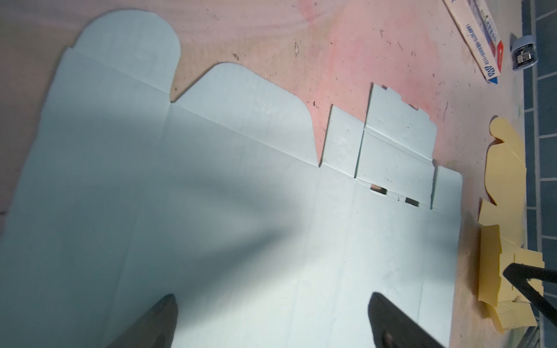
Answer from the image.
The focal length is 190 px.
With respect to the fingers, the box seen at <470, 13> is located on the right.
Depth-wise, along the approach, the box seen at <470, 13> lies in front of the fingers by 252 mm.
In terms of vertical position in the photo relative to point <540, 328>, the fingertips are further up.
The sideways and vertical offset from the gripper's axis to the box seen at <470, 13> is 257 mm to the right and 163 mm up.
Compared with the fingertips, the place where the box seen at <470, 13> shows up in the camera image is higher.
